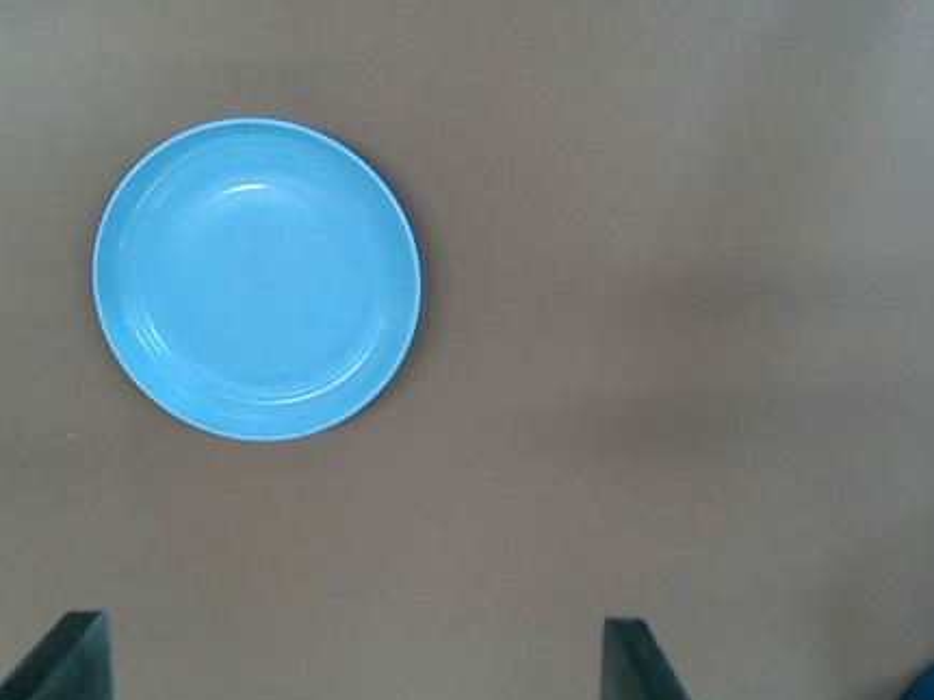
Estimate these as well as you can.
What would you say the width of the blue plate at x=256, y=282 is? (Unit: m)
0.202 m
